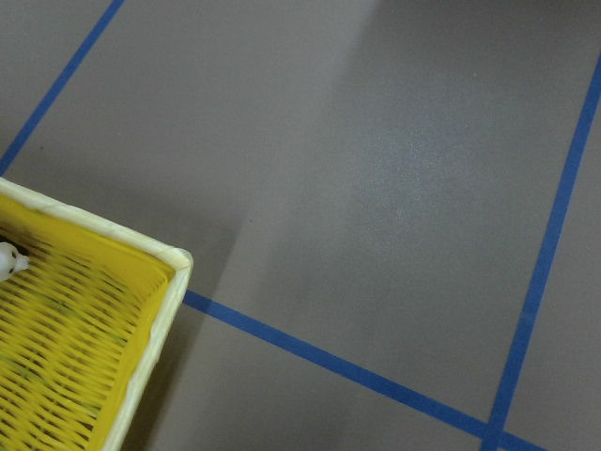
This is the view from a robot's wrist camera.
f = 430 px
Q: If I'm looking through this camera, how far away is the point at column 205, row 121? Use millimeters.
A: About 336 millimeters.
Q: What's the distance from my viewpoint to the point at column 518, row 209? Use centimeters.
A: About 31.4 centimeters.
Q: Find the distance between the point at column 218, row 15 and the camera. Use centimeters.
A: About 36.1 centimeters.
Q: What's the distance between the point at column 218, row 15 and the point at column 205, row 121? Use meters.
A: About 0.098 meters.
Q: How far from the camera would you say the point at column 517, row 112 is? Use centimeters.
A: About 33.3 centimeters.
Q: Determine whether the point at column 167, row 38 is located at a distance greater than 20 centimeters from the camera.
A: Yes.
